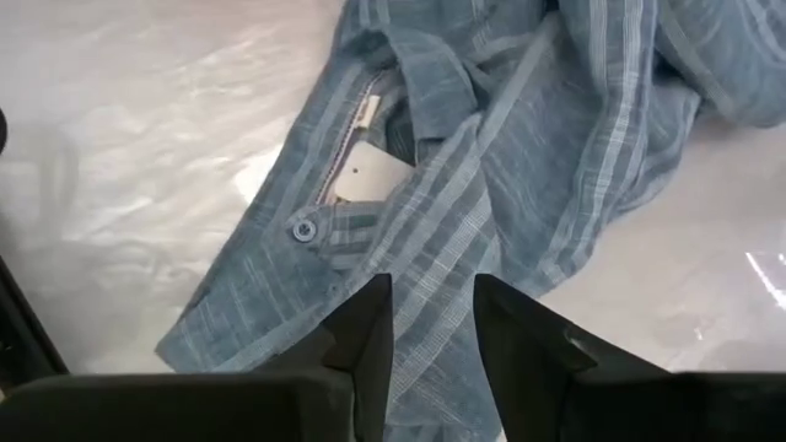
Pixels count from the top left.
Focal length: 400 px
Q1. Determine the vertical component, in the gripper camera image, of the cloth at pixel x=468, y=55's offset from the gripper's pointing line. (Unit: m)
A1. 0.072 meters up

Q2. Estimate depth: the cloth. (Unit: m)
A2. roughly 0.268 meters

Q3. Compared with the jaws, is the cloth on the left or the right?
A3. right

